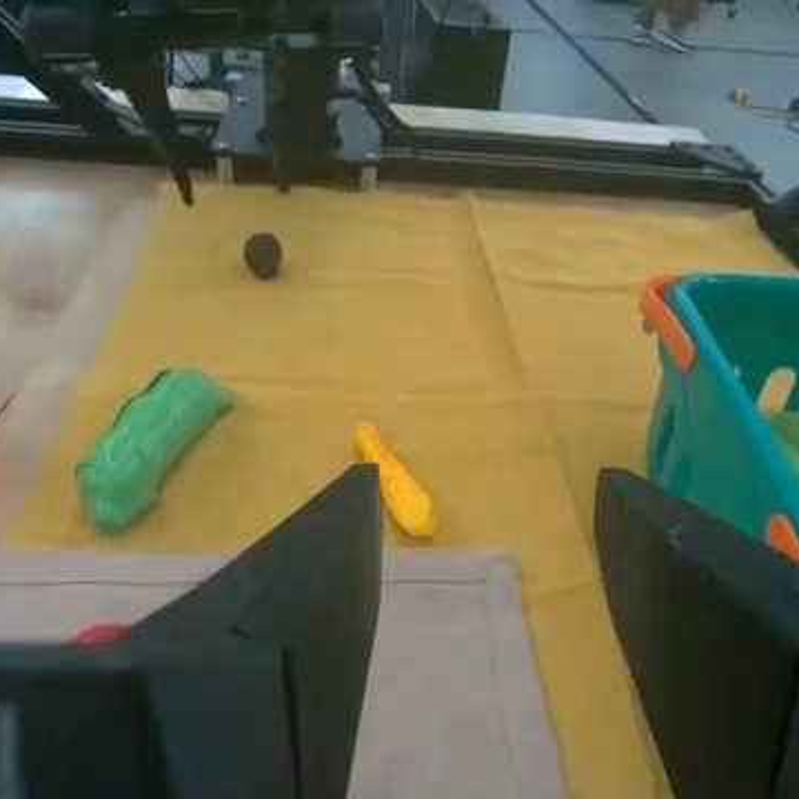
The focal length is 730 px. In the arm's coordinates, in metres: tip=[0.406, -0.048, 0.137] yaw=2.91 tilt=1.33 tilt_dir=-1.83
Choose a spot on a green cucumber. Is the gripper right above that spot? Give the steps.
Green cucumber: at (176, 409)
Going straight down, the gripper lands: below the picture
Gap right in the picture ~ -0.099 m
Gap up in the picture ~ 0.166 m
Picture right, in the arm's axes = (cos(yaw), sin(yaw)) = (cos(2.91), sin(2.91)) = (-0.973, 0.230)
Picture up, in the arm's axes = (-sin(yaw), cos(yaw)) = (-0.230, -0.973)
Move = gap right * picture right + gap up * picture up = -0.099 * (-0.973, 0.230) + 0.166 * (-0.230, -0.973) = (0.058, -0.184) m
Target = tip + move = (0.406, -0.048) + (0.058, -0.184) = (0.464, -0.232) m
Distance to move = sqrt(0.058**2 + (-0.184)**2) = 0.193 m
Lined up (within 0.02 m)? 0.193 >= 0.02, so no
